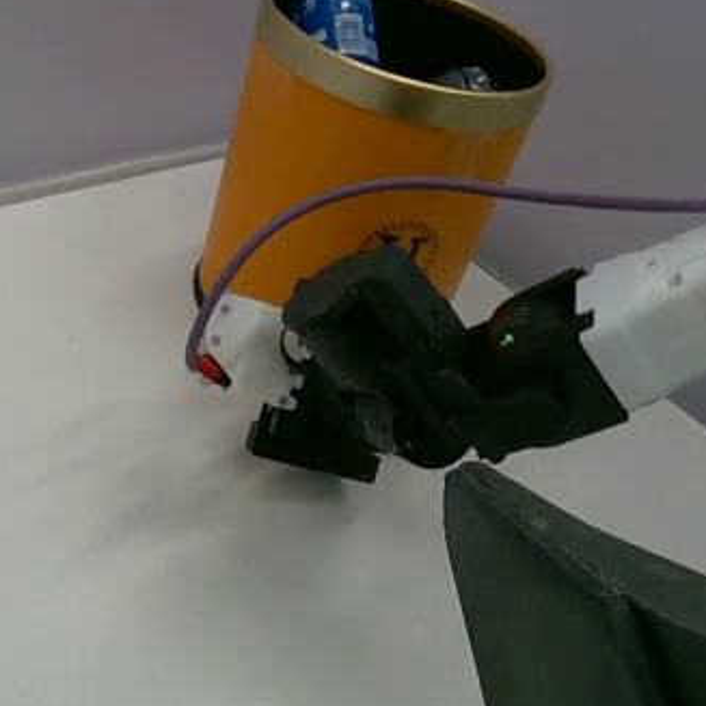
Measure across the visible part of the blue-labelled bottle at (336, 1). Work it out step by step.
True size ≈ 5.1 cm
Endpoints: (301, 1), (370, 1)
Size in pixels = 370 - 301 = 69 px
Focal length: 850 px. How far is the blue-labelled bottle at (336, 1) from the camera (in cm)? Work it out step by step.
Distance from the camera = focal length * true size / size in pixels = 850 * 5.1 / 69 = 62.8 cm
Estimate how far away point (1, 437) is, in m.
0.589
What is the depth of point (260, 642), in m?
0.517
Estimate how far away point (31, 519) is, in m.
0.546
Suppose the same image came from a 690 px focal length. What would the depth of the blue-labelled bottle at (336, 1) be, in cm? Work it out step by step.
Distance from the camera = focal length * true size / size in pixels = 690 * 5.1 / 69 = 51.0 cm
